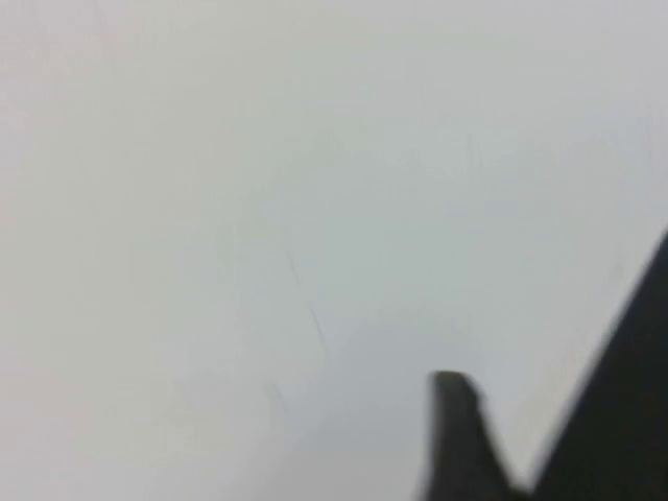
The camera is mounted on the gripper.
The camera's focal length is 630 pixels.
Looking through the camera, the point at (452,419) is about 9.3 cm away.
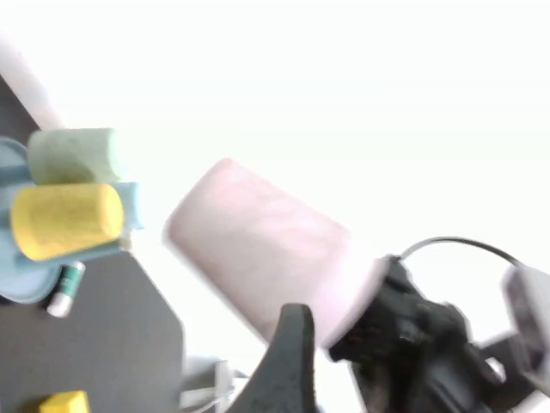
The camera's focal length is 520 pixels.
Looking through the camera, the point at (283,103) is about 65.3 cm away.
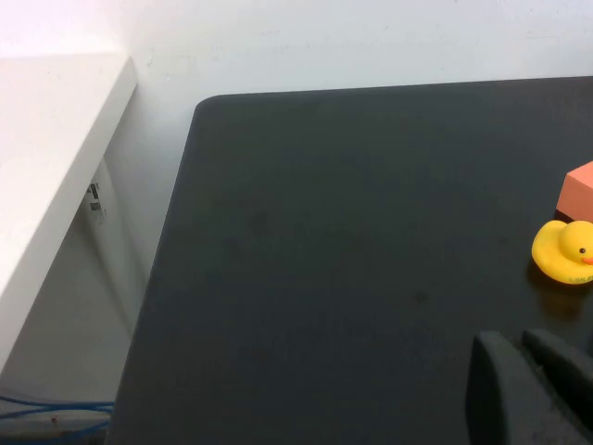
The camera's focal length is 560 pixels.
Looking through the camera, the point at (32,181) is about 51.9 cm away.
